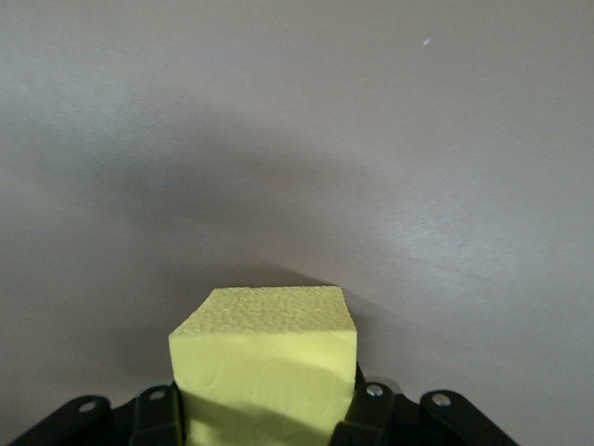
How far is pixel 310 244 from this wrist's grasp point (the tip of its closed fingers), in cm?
5.3

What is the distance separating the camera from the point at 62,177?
0.175 meters

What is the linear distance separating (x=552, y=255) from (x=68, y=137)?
23.8 centimetres

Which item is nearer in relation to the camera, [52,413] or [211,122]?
[52,413]

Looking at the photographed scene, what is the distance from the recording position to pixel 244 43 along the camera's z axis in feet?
0.548

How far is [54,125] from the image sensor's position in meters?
0.174

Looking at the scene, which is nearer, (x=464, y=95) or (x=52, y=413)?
(x=52, y=413)

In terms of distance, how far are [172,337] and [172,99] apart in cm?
11.5

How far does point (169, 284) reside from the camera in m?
0.176

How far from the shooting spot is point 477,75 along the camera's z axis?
16.3cm

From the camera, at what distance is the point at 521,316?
0.168 metres

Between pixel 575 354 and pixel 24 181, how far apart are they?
0.917ft

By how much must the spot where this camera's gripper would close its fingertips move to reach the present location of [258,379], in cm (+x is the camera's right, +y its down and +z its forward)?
(-0.2, -1.3, -5.6)

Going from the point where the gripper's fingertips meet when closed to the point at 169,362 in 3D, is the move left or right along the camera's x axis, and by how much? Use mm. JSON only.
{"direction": "left", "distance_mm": 54}

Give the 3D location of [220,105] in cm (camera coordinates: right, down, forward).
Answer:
(-3.7, -5.6, 16.9)

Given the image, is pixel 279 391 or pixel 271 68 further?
pixel 271 68

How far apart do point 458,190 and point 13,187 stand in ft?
0.709

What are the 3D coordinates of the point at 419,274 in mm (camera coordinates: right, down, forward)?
(57, 24, 170)

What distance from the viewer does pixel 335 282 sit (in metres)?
0.172

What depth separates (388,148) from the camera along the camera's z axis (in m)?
0.167

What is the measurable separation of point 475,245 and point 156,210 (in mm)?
153

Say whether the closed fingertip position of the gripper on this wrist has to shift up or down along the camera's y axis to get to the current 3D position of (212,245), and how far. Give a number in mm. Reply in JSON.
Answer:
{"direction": "up", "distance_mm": 49}

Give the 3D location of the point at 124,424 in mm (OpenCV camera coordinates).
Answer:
(-52, 59, 105)

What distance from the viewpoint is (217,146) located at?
17.1 cm

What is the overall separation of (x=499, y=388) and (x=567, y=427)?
36 mm
